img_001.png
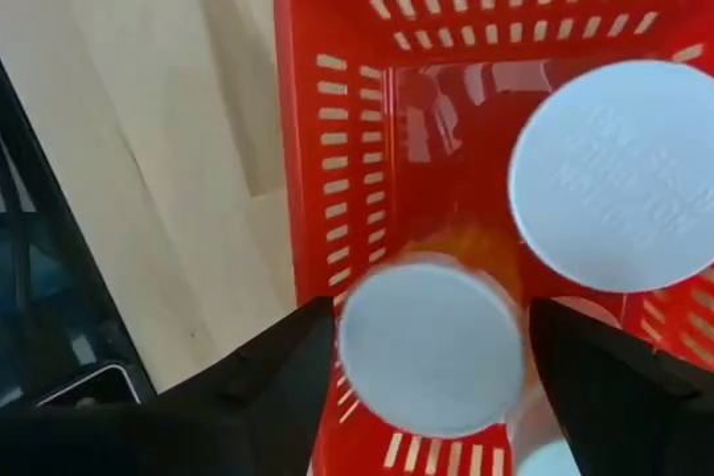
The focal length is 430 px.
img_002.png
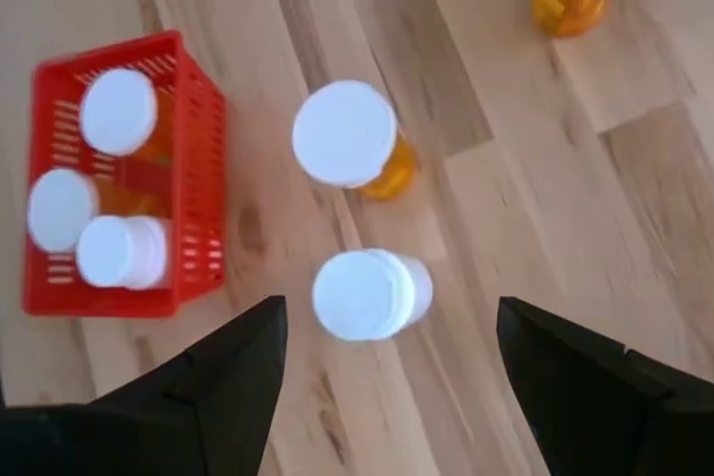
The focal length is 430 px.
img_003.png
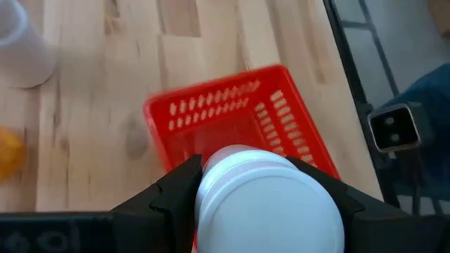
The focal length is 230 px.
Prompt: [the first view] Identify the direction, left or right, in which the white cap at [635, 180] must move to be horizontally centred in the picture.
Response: Left.

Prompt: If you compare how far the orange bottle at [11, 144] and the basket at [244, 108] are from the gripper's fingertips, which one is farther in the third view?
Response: The orange bottle.

